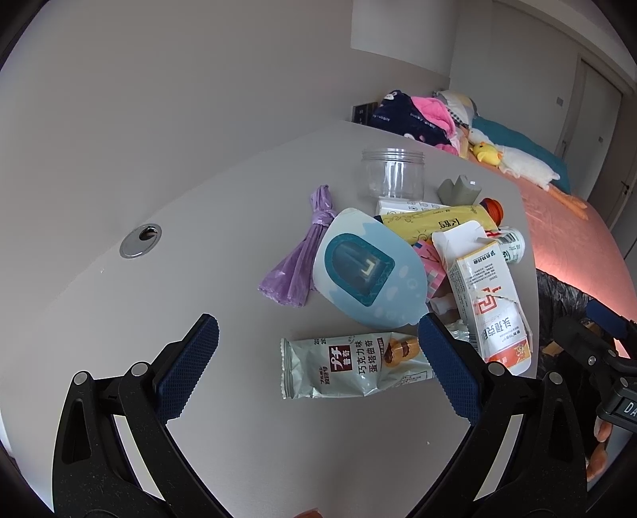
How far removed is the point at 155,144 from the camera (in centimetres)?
24.5

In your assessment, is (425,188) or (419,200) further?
(425,188)

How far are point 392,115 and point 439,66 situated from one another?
5.106 ft

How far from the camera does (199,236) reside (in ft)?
0.865

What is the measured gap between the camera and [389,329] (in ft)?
0.618

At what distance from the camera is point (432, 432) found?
0.130 meters

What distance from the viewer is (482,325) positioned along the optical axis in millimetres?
166

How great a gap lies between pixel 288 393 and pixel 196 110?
0.355m

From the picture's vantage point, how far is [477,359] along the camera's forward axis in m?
0.068

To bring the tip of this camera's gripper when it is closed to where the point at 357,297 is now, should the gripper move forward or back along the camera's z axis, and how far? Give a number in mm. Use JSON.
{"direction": "forward", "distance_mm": 64}

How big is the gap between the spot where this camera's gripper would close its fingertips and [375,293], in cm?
7.0

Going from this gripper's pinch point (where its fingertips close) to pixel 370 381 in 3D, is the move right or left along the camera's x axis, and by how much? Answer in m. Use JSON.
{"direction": "right", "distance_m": 0.035}

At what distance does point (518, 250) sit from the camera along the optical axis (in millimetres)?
219

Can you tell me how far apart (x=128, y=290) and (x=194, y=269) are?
8.4 cm

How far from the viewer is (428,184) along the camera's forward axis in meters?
0.375

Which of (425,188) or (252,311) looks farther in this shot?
(425,188)

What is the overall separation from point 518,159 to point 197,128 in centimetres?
183.0

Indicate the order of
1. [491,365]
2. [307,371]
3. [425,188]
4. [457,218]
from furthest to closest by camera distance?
[425,188] → [457,218] → [307,371] → [491,365]

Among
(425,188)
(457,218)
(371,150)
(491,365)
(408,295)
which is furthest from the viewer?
(425,188)

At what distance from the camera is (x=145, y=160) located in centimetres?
24.4

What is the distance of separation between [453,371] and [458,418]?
0.399 feet

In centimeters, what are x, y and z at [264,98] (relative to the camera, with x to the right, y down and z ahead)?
(-9.7, -27.5, 36.5)

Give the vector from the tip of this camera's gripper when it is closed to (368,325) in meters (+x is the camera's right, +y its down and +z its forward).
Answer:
(0.040, 0.024, 0.064)

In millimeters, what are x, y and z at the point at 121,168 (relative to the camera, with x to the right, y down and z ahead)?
(-247, -106, 217)

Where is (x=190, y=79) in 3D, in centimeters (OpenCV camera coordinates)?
(-17.4, -23.5, 23.4)

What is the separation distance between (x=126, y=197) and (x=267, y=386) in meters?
0.286

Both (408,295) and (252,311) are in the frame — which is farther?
(252,311)
